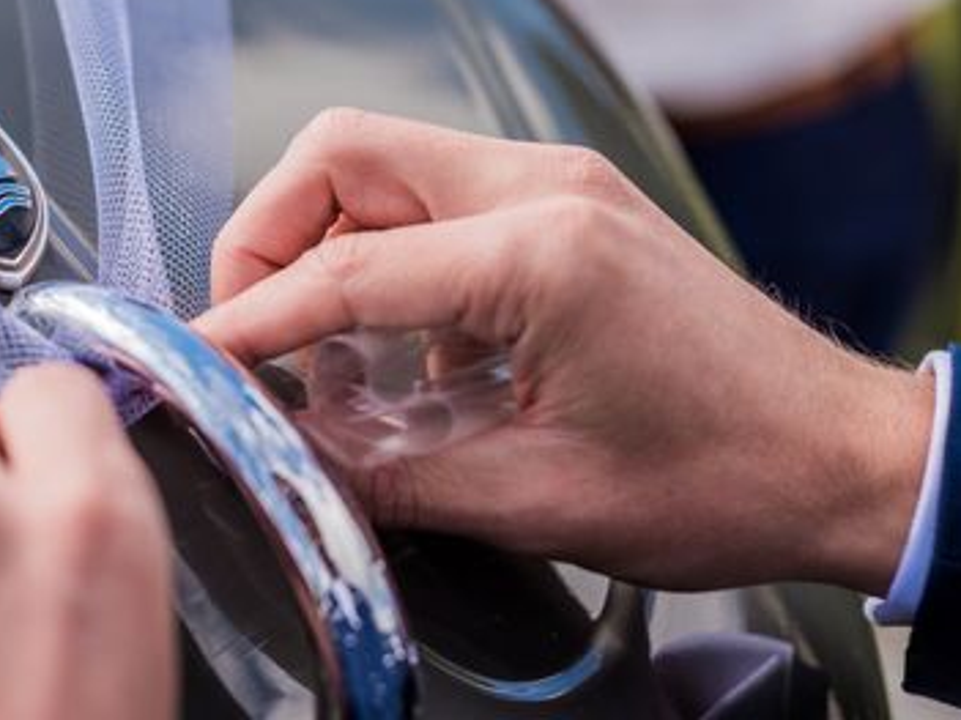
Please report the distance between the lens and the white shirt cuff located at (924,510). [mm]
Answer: 901 millimeters
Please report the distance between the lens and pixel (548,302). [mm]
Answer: 835 millimeters
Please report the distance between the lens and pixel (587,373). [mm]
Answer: 847 millimeters
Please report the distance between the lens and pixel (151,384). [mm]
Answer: 809 millimeters
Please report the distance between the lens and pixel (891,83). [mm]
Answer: 1677 millimeters
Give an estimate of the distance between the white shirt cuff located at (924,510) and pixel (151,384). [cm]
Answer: 20.3 centimeters
